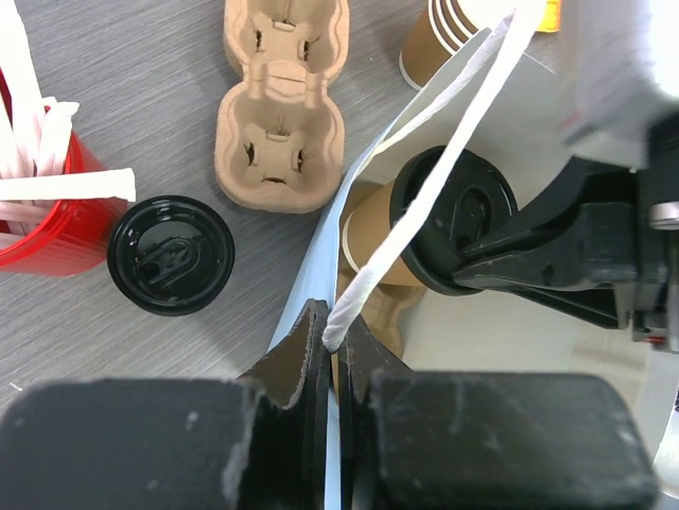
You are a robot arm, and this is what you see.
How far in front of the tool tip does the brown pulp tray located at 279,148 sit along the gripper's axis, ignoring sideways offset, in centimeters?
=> 24.0 centimeters.
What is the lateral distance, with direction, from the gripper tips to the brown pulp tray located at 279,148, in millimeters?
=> Left by 50 millimeters.
